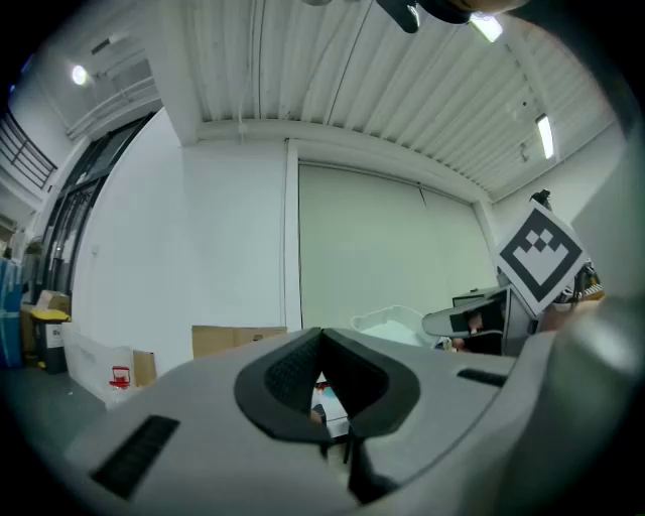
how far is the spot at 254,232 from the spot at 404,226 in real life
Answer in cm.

159.7 centimetres.

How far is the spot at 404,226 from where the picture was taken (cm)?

165.2 centimetres.

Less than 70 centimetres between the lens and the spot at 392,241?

No.

